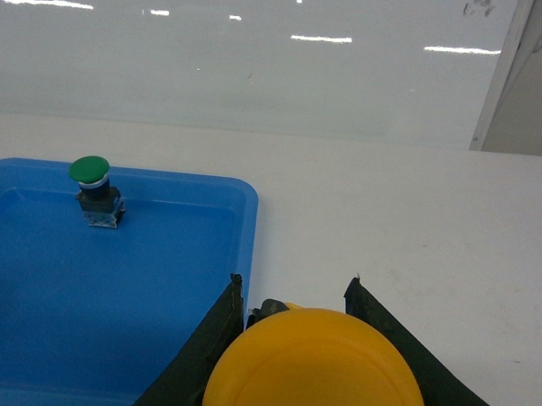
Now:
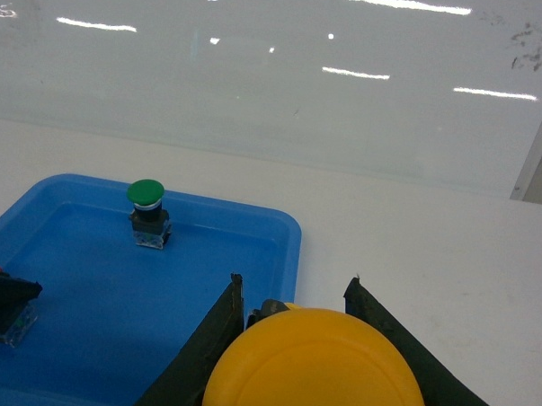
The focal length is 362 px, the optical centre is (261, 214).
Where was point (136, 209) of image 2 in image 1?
[82, 188]
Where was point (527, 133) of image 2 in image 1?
[481, 82]
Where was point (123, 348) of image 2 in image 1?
[79, 330]
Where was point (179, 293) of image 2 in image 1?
[135, 270]
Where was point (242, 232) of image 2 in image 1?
[199, 203]
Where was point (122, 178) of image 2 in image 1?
[72, 158]
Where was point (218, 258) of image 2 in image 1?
[175, 232]
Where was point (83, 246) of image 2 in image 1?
[32, 232]
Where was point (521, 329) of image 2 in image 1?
[477, 274]
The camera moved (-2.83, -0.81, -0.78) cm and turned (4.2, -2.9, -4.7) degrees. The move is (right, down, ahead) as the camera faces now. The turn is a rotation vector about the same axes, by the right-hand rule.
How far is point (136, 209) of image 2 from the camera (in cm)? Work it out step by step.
Match in image 1: (82, 188)
Lens distortion: small
With the camera's turn undone = (82, 188) rotated by (-4.2, 2.9, 4.7) degrees = (106, 201)
Parallax in x = 106 - 136 = -30 px
Pixels from centre = 106 - 261 = -155 px
Depth = (focal length * move right - pixels from centre * move ahead) / parallax = (362 * (-2.83) - (-155) * (-0.78)) / (-30) = (-1024.46 - 120.9) / (-30) = -1145.36 / (-30) = 38.2 cm
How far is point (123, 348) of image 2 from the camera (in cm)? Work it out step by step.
Match in image 1: (79, 330)
Lens distortion: small
With the camera's turn undone = (79, 330) rotated by (-4.2, 2.9, 4.7) degrees = (87, 342)
Parallax in x = 87 - 123 = -36 px
Pixels from centre = 87 - 261 = -174 px
Depth = (focal length * move right - pixels from centre * move ahead) / parallax = (362 * (-2.83) - (-174) * (-0.78)) / (-36) = (-1024.46 - 135.72) / (-36) = -1160.18 / (-36) = 32.2 cm
